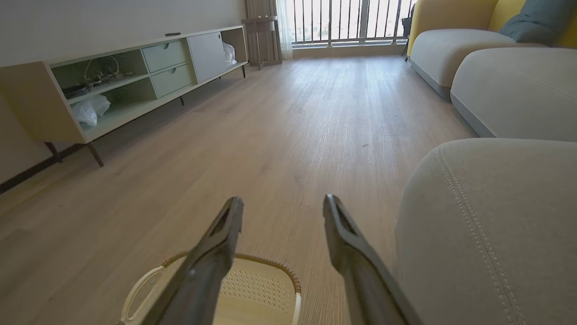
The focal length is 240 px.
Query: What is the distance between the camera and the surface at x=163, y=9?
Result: 1.8 m.
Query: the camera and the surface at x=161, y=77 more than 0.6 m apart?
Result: Yes.
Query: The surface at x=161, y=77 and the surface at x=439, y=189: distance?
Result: 1.6 m.
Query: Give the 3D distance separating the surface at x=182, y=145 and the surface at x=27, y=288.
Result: 0.8 m.
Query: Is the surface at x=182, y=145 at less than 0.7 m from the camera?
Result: No.
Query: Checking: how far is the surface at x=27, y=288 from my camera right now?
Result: 0.6 m.
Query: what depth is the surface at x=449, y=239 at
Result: 0.3 m.
